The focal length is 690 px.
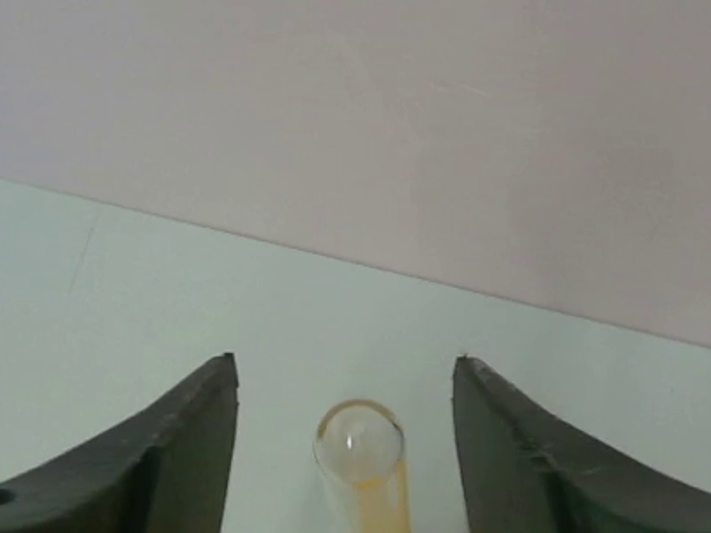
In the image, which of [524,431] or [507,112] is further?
[507,112]

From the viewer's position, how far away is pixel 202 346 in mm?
376

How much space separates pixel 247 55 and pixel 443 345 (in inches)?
6.77

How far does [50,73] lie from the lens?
374 millimetres

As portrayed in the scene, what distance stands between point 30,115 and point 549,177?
0.30 m

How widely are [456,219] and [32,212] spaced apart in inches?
11.53

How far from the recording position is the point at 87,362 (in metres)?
0.38

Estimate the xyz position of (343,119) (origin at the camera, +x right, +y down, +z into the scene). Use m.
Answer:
(-0.006, -0.067, 0.320)

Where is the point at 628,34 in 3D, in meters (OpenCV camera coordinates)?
(0.094, -0.080, 0.240)

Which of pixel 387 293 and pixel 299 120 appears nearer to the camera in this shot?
pixel 299 120

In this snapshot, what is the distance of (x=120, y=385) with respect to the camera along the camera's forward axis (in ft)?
1.20

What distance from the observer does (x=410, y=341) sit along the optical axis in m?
0.36

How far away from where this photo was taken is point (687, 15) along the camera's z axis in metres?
0.23

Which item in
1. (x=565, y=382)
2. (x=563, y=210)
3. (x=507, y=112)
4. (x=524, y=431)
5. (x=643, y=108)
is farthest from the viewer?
(x=565, y=382)

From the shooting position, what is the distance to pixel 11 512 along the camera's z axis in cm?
6.7

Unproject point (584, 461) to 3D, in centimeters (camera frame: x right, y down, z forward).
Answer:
(2.9, 2.5, 8.7)

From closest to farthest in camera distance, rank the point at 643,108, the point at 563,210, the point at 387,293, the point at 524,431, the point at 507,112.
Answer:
the point at 524,431 → the point at 643,108 → the point at 507,112 → the point at 563,210 → the point at 387,293

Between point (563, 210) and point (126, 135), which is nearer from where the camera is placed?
point (563, 210)

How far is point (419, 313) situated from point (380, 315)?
0.069 ft

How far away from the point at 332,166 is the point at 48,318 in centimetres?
19.5

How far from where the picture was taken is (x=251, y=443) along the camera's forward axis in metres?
0.33

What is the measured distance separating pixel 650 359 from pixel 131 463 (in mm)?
312

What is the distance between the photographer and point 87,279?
417 millimetres
